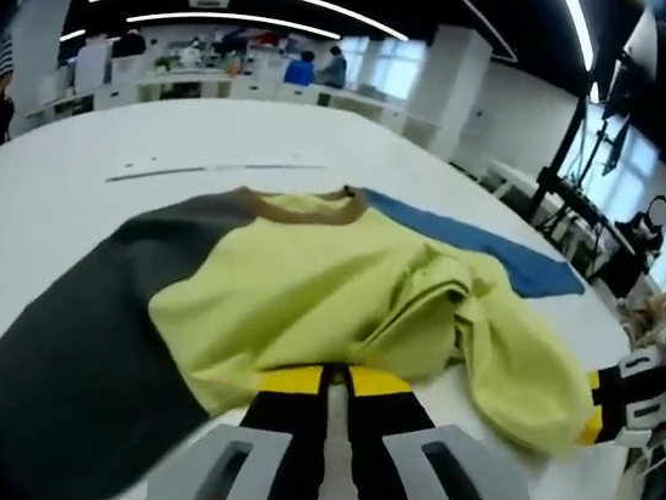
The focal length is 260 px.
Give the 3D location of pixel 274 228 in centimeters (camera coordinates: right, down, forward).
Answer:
(-4.5, -1.6, 19.4)

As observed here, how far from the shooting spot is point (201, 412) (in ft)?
0.28

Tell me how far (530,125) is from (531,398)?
451.0 centimetres

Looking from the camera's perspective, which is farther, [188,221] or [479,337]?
[188,221]

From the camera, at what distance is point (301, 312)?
11.8 cm

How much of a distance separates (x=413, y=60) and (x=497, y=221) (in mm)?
4750

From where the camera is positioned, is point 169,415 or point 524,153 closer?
point 169,415

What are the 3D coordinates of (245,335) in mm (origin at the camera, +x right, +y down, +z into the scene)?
(-39, 38, 106)

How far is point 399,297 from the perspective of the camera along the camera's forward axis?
0.393ft

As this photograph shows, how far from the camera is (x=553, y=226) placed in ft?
4.03

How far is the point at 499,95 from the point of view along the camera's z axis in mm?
3083

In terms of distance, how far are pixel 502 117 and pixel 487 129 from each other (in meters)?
0.39

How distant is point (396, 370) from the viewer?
11.4 cm

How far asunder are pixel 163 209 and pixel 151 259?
62 millimetres

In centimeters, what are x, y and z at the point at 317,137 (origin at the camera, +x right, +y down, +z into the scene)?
(-3.1, -21.9, 46.9)

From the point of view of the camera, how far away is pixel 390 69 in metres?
3.94

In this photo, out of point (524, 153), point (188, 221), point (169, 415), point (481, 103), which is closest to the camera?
point (169, 415)

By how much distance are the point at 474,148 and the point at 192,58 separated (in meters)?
5.34

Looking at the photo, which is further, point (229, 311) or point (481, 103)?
point (481, 103)

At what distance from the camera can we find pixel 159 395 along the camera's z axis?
0.267 ft

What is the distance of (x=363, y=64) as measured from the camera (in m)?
4.34

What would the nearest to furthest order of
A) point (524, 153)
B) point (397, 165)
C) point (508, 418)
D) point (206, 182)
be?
point (508, 418) → point (206, 182) → point (397, 165) → point (524, 153)

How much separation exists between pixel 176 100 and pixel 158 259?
0.77 m
